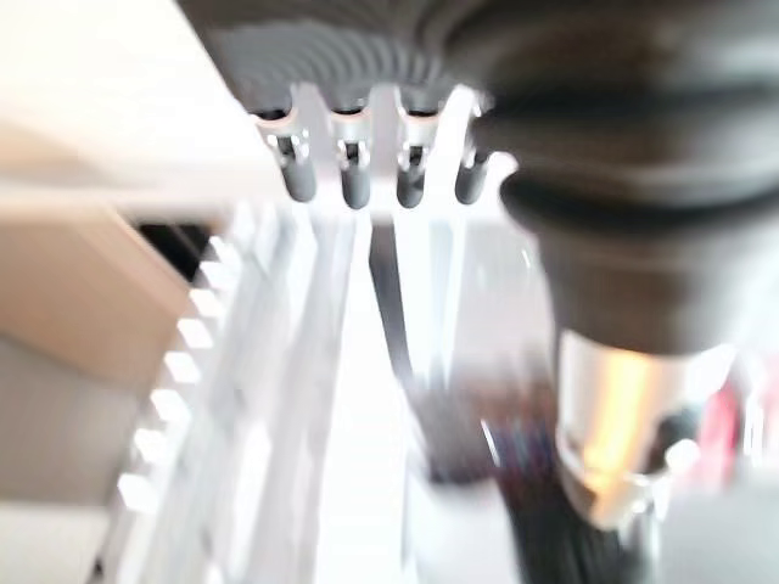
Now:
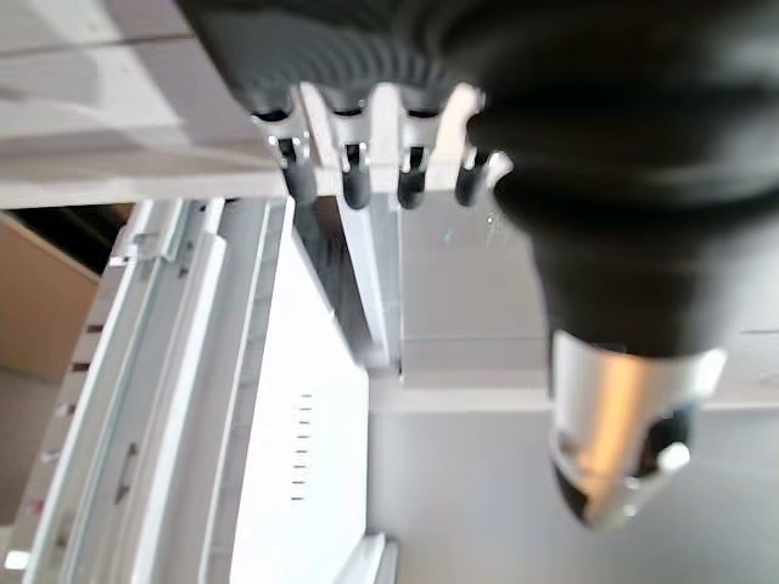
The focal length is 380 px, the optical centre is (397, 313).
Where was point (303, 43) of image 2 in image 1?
on the gripper
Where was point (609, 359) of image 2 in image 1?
on the gripper
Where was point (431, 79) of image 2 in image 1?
on the gripper
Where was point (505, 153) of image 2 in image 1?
on the gripper
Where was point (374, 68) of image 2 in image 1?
on the gripper
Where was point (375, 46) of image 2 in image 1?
on the gripper
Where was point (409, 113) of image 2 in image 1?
on the gripper
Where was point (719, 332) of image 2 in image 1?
on the gripper
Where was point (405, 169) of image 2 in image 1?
on the gripper
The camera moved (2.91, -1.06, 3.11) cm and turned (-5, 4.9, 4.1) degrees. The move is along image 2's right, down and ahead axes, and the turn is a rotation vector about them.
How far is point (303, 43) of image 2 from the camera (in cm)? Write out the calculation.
In image 1: it moves with the camera, so can't triangulate
Estimated depth ≈ 7.0 cm
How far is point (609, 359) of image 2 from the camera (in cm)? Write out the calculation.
In image 1: it moves with the camera, so can't triangulate
Estimated depth ≈ 7.3 cm
